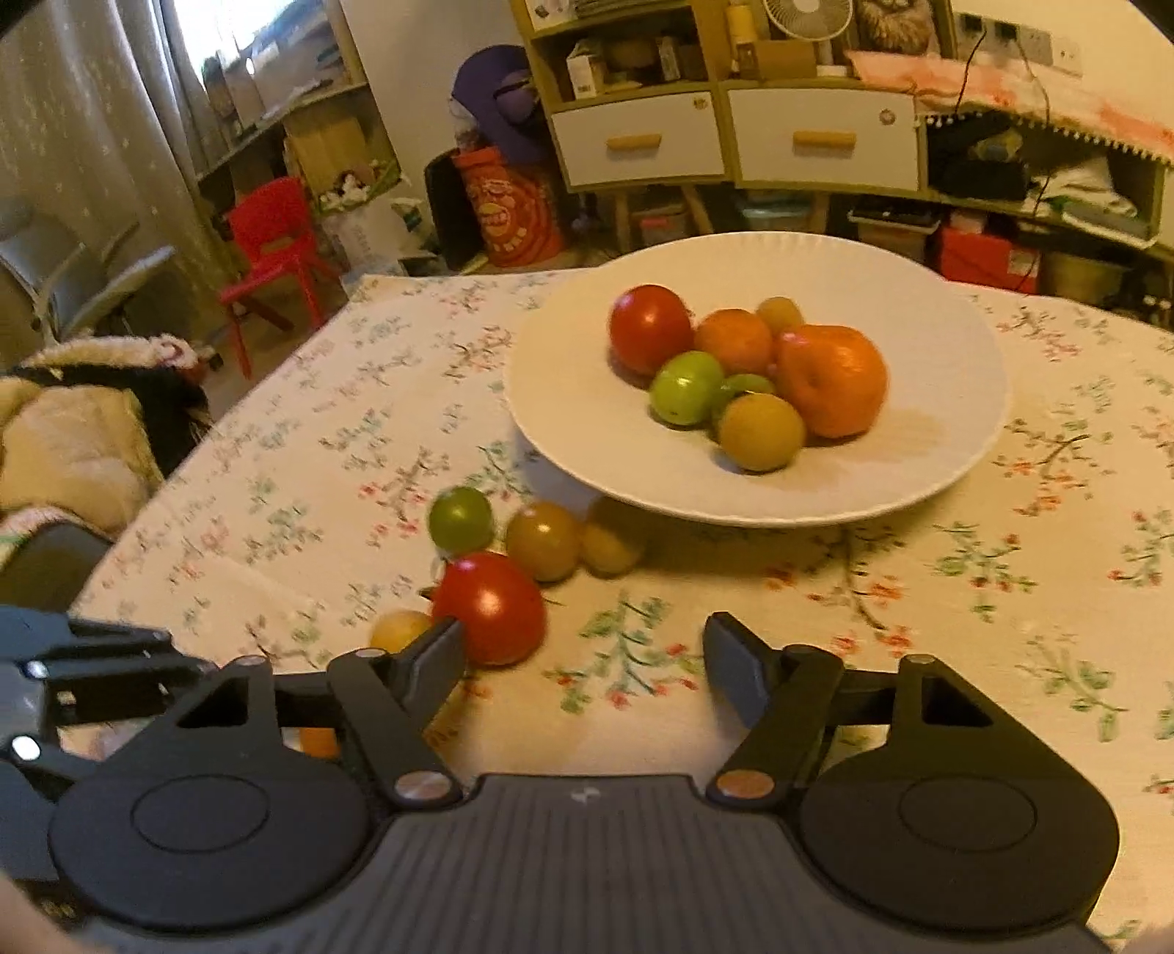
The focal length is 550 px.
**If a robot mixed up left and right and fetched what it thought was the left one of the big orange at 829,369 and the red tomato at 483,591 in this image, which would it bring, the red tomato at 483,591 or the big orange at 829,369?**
The big orange.

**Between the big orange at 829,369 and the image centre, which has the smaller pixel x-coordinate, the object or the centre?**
The centre.

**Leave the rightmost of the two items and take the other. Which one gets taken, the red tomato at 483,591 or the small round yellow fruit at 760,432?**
The red tomato.

